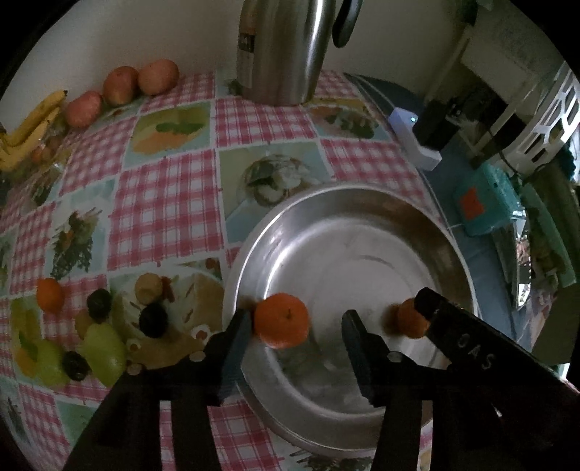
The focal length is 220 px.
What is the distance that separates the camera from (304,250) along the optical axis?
0.639ft

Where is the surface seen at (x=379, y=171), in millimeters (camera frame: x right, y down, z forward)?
(107, -105, 251)

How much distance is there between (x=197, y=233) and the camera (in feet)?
0.615

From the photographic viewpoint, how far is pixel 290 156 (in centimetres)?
23.4

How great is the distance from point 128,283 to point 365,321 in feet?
0.712

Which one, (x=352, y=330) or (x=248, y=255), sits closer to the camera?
(x=352, y=330)

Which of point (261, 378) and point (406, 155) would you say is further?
point (406, 155)

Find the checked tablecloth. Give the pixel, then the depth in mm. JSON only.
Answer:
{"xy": [163, 203], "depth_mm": 192}

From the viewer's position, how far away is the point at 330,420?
14.0 centimetres

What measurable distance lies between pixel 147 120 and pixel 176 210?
18.8 centimetres

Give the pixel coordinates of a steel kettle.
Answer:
[283,47]

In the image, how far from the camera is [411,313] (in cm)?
16.5

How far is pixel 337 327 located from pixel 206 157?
0.724 ft

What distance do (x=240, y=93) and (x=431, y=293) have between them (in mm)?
360

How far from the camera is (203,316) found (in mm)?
165

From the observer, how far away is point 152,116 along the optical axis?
233 millimetres

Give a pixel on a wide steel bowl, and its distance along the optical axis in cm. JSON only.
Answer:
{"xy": [337, 190], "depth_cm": 18.7}

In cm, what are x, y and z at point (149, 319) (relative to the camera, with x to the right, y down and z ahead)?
(-10.9, 4.9, 13.7)

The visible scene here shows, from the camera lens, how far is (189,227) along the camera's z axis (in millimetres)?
188

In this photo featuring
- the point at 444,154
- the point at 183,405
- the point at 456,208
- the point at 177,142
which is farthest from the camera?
the point at 444,154

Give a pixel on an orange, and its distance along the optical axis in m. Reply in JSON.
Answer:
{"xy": [281, 321], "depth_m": 0.140}
